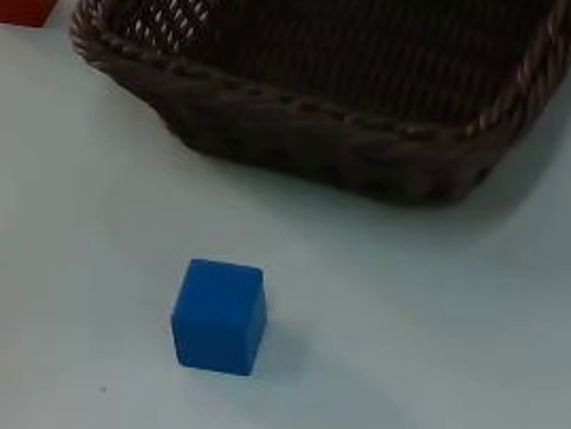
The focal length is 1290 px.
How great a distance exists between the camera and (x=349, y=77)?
0.571m

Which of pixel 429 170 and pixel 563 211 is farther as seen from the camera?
pixel 563 211

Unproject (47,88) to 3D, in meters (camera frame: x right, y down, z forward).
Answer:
(-0.108, -0.058, 0.591)

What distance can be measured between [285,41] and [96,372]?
18.9cm

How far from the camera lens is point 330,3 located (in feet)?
1.992

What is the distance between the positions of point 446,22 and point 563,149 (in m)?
0.085

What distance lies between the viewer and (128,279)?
0.511 metres

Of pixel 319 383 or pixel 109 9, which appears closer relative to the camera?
pixel 319 383

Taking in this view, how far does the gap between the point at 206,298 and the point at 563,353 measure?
0.440 feet

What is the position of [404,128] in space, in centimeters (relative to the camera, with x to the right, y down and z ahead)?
(4.3, -3.1, 46.9)

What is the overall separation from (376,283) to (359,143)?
0.063m

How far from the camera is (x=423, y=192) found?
1.668ft

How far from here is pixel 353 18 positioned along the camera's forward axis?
600 millimetres

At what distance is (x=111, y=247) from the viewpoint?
1.716 feet

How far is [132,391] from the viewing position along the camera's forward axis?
473 millimetres

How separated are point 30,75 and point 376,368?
8.98 inches

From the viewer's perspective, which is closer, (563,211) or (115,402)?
(115,402)

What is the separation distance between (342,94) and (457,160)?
0.361 ft

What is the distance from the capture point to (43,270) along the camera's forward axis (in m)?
0.515

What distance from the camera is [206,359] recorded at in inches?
18.76

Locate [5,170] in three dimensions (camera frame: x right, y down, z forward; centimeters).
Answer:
(-12.0, -1.9, 55.5)
